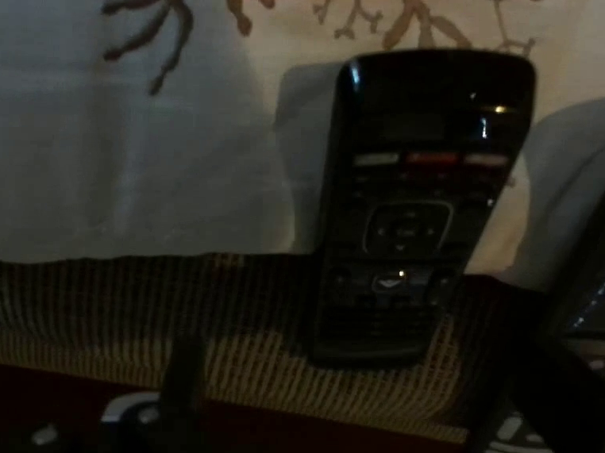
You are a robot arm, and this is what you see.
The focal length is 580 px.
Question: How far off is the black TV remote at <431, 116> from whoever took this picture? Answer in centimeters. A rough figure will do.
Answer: The camera is 15 centimeters from the black TV remote at <431, 116>.

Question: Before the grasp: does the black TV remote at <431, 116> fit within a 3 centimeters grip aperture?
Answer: no

